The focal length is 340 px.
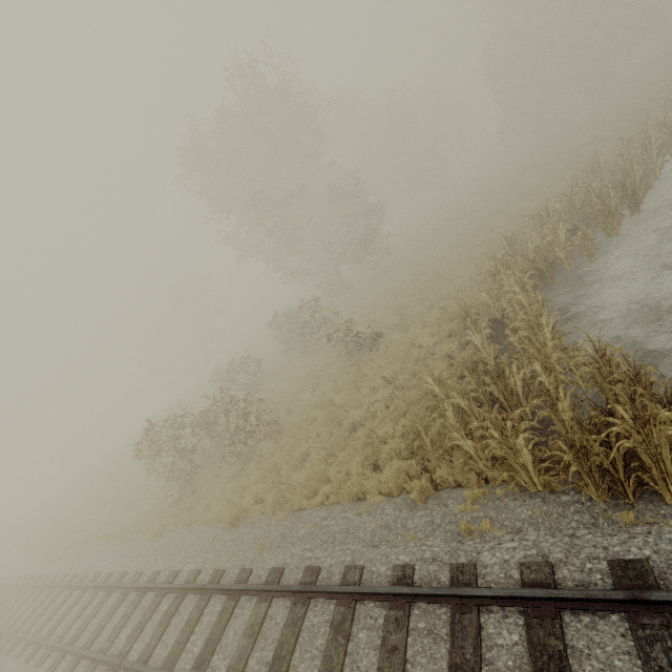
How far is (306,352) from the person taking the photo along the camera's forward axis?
2131 cm

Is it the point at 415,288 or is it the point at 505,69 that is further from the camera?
the point at 505,69

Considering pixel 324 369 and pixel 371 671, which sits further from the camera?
pixel 324 369

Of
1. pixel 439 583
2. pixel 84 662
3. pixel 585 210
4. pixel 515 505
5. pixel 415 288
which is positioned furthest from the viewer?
pixel 415 288

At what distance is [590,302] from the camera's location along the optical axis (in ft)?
32.2

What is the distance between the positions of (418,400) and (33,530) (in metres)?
31.1

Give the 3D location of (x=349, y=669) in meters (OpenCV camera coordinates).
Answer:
(0.19, 4.88, 4.92)

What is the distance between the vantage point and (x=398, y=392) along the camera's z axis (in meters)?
10.9

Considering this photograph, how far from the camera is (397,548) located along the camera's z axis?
610 centimetres

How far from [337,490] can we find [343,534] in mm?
1642

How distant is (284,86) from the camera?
23.8 meters

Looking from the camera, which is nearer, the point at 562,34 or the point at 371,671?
the point at 371,671

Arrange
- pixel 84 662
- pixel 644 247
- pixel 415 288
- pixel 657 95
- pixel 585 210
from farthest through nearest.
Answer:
pixel 657 95 → pixel 415 288 → pixel 585 210 → pixel 644 247 → pixel 84 662

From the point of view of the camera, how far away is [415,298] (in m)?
17.0

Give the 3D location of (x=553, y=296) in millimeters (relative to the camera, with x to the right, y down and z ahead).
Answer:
(7204, -1302, 11109)

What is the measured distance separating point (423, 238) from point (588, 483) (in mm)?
25211
